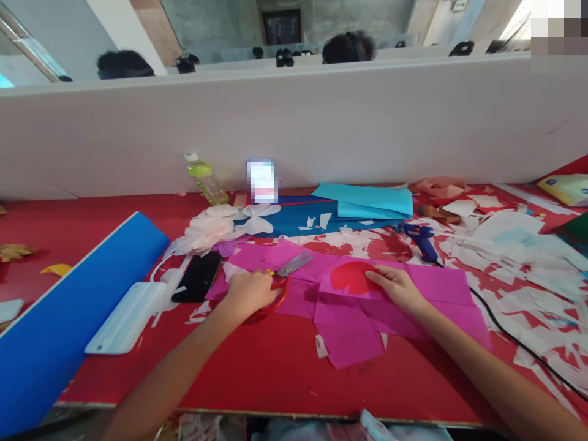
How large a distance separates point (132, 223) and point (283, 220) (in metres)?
0.333

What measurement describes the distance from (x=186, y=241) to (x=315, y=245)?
31.7 centimetres

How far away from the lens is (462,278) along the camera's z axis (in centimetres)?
37.9

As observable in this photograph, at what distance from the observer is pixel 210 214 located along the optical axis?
555 millimetres

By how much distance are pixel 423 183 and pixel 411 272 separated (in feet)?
1.299

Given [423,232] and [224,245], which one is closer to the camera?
[423,232]

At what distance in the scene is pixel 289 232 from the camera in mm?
510

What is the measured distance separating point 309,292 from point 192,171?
19.85 inches

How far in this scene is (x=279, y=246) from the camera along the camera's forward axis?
486 millimetres

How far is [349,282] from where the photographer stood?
338mm

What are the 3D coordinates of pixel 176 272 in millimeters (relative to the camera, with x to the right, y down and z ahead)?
(-267, 158, 437)

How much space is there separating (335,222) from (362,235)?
0.284 feet

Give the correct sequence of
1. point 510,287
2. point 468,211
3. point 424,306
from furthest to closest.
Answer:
point 468,211 > point 510,287 > point 424,306

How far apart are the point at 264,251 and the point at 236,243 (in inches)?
3.29

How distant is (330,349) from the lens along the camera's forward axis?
1.004ft

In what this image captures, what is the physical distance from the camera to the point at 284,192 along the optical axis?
2.053ft

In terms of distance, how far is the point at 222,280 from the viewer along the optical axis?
16.26 inches

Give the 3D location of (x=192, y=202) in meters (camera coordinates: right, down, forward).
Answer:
(-0.358, -0.083, 0.683)

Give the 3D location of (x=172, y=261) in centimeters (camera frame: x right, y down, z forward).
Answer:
(-30.6, 13.9, 48.8)

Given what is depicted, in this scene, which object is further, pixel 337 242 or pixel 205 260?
pixel 205 260

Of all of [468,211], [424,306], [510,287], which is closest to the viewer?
[424,306]

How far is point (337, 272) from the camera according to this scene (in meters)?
0.345

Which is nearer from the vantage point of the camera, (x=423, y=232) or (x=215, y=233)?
(x=423, y=232)
